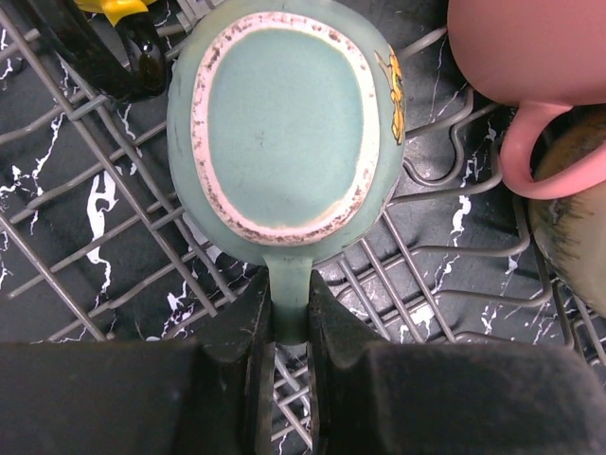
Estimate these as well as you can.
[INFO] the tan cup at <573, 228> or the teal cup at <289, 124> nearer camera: The teal cup
